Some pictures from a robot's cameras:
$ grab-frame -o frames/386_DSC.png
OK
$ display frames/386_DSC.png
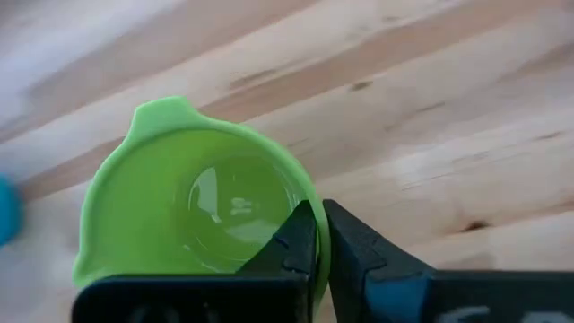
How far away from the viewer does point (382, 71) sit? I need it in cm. 14.8
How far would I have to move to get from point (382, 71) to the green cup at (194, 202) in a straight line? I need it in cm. 11.4
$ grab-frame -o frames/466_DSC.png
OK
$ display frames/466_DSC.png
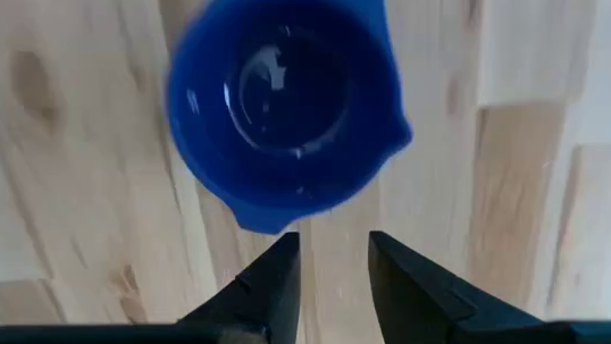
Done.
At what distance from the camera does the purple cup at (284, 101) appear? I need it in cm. 16.1
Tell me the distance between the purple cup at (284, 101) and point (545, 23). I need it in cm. 11.2
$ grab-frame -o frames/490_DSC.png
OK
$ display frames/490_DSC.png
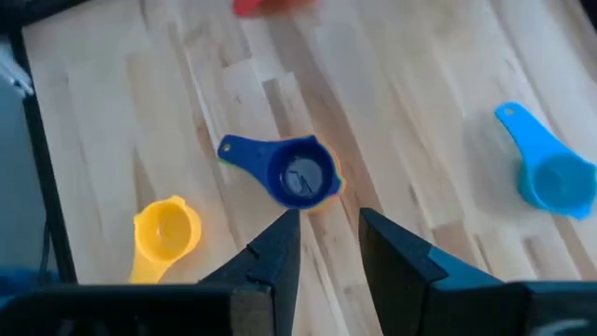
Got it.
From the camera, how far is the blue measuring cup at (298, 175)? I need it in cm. 35.9
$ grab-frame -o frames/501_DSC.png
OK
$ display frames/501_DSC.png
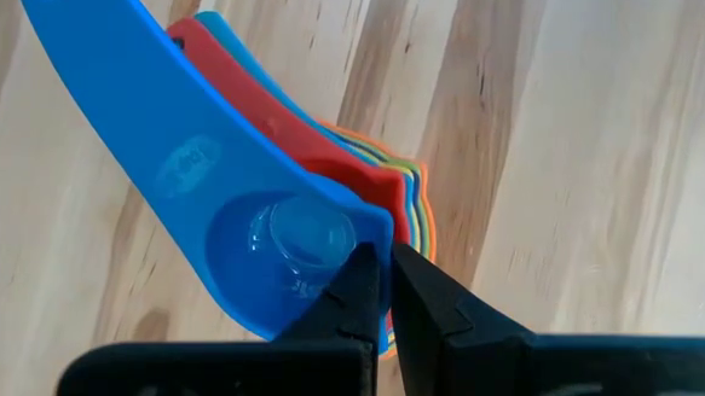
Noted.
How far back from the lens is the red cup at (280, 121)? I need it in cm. 13.5
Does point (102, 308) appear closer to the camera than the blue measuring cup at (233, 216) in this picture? No
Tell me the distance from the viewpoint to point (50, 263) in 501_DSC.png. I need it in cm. 20.8
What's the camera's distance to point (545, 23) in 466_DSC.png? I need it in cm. 15.3
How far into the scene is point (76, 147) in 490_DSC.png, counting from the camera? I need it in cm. 42.2
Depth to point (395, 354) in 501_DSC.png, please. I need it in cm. 20.1
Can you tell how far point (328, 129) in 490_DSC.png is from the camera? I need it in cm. 38.7
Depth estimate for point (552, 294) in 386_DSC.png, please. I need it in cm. 3.5
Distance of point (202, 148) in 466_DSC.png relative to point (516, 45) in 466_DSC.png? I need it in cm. 13.5
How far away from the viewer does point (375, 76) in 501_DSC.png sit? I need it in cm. 20.3
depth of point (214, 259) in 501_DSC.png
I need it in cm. 11.0
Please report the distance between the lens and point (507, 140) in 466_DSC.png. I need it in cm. 16.8
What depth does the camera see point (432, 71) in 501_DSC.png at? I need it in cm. 20.2
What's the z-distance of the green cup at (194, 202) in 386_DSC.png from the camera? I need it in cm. 14.0
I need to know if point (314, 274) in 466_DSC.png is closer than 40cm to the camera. Yes
